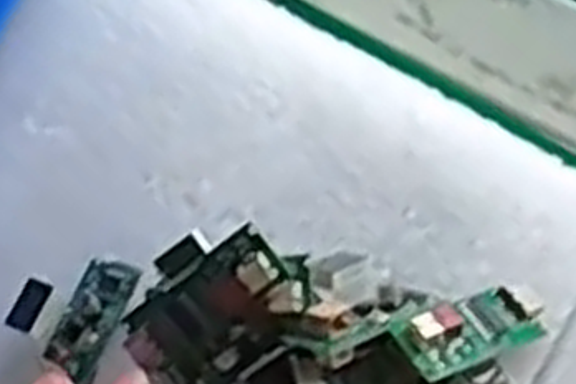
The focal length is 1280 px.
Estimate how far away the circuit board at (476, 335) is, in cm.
27.2
